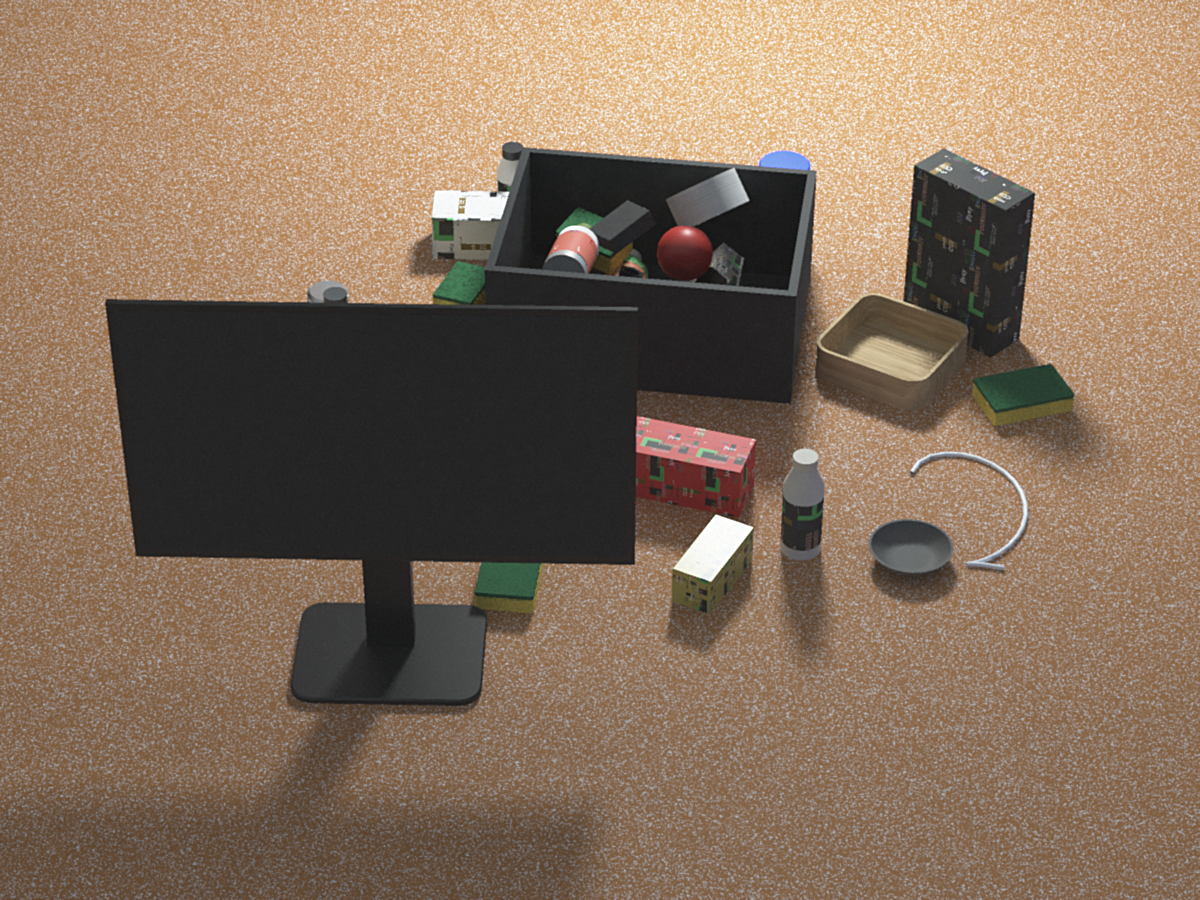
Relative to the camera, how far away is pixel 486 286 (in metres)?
3.789

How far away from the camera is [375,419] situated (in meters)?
3.224

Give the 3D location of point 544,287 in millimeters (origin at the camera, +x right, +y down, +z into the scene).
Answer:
(-71, -208, 3777)

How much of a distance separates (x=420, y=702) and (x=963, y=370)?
0.947 metres

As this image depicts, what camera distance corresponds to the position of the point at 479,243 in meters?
4.079

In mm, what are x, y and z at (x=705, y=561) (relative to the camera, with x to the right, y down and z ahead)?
(125, 132, 3499)

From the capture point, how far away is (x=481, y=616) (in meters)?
3.482

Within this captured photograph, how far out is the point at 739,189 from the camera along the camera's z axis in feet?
12.829

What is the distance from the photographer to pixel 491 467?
326.1 centimetres

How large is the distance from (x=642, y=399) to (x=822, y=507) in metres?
0.383

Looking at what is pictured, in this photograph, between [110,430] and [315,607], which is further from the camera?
[110,430]

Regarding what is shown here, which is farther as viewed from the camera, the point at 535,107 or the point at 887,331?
the point at 535,107

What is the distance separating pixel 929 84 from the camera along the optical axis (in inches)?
176.17

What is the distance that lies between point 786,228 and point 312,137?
77.3 cm

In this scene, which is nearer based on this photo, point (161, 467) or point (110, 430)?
point (161, 467)

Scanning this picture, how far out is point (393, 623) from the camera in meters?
3.417

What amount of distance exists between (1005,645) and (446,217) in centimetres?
106.5
